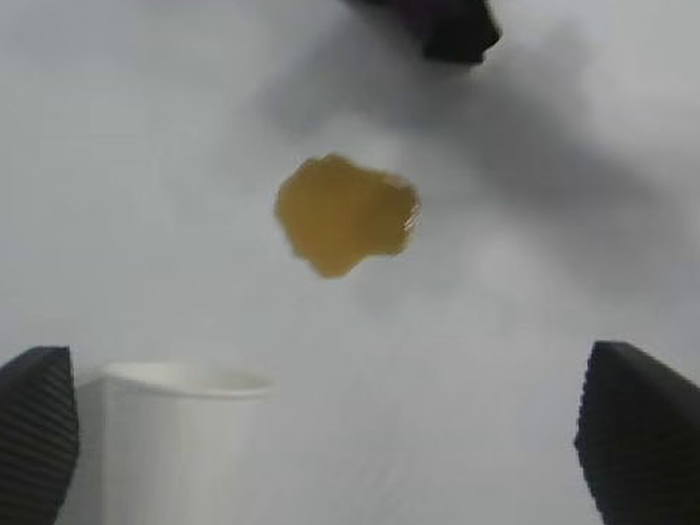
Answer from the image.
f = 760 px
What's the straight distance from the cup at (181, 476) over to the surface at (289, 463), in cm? They're about 5.4 cm apart.
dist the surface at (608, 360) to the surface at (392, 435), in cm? About 28.3 cm.
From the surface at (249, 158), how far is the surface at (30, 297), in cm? Around 12.8 cm, point to point.
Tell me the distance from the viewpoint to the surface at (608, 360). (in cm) Around 11.8 cm.
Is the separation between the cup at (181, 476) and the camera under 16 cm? no
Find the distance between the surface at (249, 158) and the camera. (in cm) I'd say 40.3 cm.
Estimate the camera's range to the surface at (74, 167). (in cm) Close to 37.8 cm.
